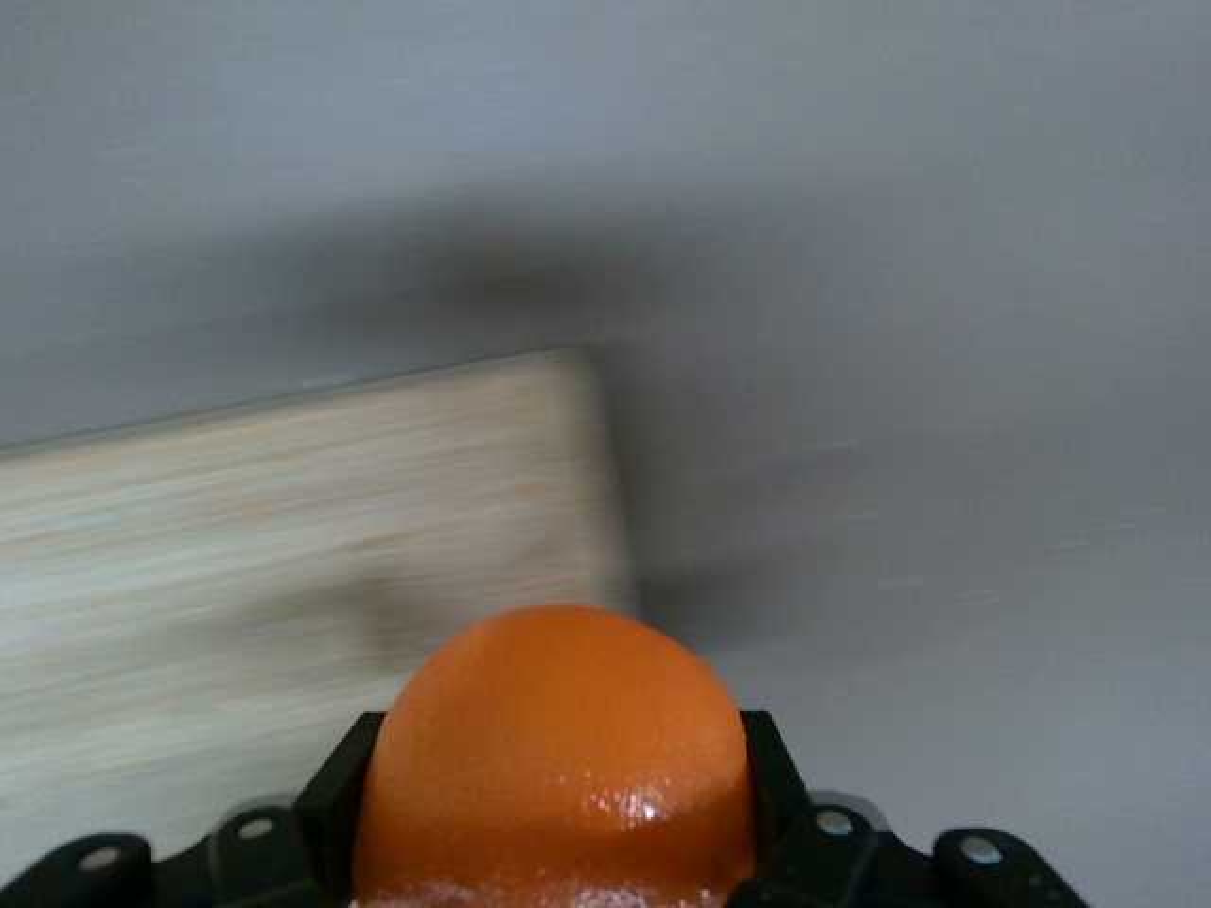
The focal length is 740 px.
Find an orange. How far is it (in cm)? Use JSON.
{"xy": [561, 761], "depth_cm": 11.2}
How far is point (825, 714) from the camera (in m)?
0.242
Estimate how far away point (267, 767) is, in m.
0.200
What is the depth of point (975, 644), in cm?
24.1
